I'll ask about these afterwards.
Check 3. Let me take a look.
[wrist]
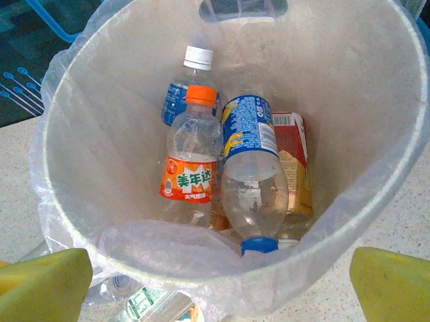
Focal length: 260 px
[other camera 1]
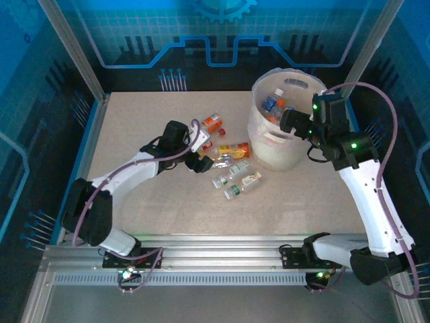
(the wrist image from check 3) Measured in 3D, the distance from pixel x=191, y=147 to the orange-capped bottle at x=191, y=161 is 0.013 m.
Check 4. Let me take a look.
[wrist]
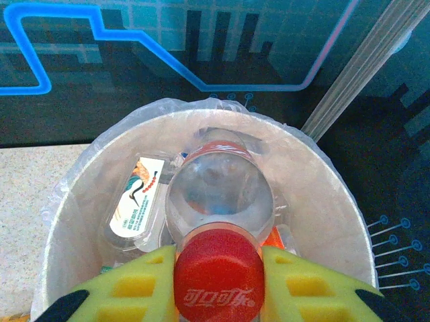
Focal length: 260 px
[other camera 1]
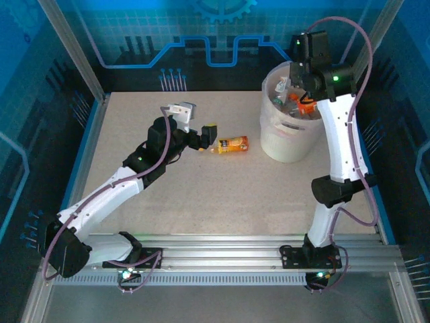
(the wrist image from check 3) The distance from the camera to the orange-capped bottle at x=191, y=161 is 0.255 m.
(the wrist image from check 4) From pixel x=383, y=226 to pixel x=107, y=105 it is 0.559 m.
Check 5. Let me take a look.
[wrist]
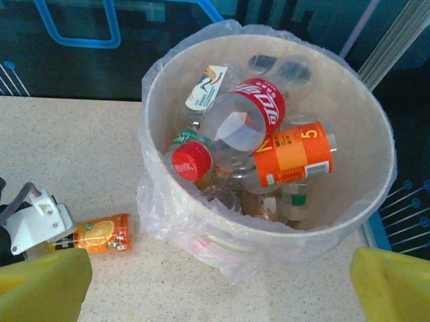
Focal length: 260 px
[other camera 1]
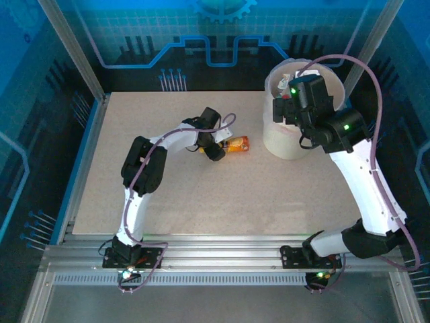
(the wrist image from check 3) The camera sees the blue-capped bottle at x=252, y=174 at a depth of 0.240 m.
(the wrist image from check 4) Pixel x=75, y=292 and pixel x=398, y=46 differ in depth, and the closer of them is pixel x=75, y=292.
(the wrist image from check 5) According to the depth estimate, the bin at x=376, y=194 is 0.240 m from the camera.
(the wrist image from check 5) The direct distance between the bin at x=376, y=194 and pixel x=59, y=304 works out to 0.254 m.
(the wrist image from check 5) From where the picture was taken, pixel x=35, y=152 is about 0.547 m away.
